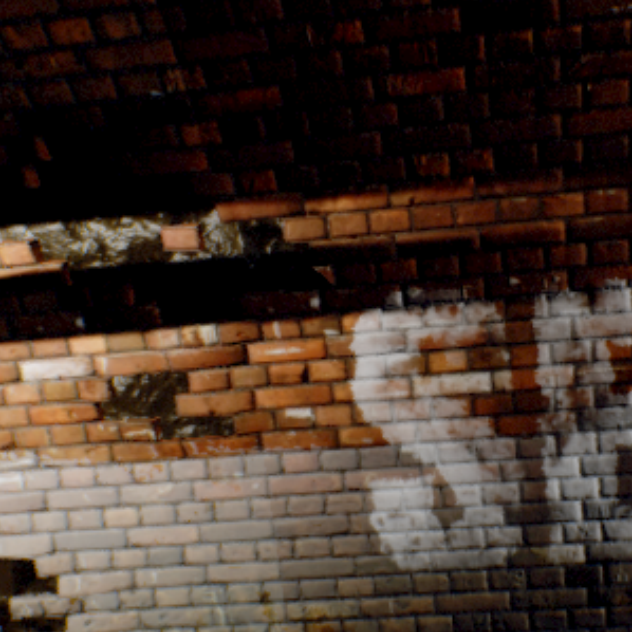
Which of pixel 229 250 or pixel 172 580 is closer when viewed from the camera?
pixel 229 250

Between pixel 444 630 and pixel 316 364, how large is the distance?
4.06 ft

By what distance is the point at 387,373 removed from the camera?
2.63m

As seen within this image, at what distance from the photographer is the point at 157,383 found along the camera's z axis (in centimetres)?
287

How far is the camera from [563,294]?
7.86ft

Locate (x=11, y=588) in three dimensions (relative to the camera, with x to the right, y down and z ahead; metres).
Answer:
(-1.25, 1.17, 3.21)

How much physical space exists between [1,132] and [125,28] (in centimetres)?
64

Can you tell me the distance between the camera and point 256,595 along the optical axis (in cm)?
293

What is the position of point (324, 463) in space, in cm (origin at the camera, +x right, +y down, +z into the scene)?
(6, 60, 277)

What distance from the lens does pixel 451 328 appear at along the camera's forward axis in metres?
2.53

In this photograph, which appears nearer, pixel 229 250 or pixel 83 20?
pixel 83 20

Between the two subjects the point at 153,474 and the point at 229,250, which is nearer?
the point at 229,250

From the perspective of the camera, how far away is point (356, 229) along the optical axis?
253 centimetres

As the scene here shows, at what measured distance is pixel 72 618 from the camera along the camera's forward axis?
3.14 m

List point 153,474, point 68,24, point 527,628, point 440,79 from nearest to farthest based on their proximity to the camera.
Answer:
point 440,79
point 68,24
point 527,628
point 153,474

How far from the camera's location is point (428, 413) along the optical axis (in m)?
2.62

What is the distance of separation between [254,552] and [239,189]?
1479 millimetres

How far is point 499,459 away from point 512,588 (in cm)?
55

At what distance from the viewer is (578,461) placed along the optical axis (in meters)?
2.50

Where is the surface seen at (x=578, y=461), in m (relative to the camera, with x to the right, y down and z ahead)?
(1.03, 0.58, 2.50)

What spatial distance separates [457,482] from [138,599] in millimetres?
1462

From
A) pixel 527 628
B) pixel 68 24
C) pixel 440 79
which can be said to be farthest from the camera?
pixel 527 628

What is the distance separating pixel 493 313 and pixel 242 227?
0.99 meters
